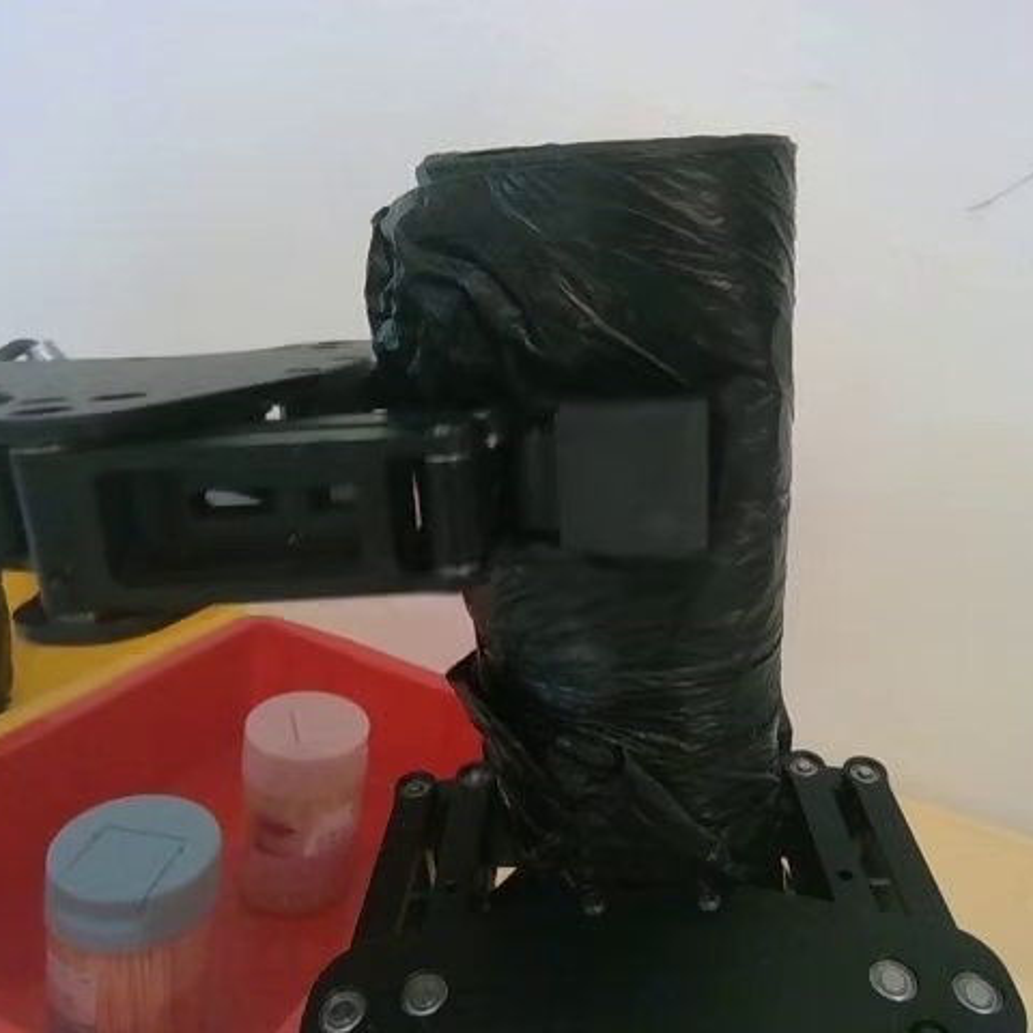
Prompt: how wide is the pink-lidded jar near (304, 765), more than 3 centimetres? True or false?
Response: True

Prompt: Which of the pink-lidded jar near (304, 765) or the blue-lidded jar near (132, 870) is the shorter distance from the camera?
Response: The blue-lidded jar

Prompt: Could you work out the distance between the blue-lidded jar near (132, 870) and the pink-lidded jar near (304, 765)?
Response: 7.9 centimetres

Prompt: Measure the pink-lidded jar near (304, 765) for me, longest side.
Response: 9.3 centimetres

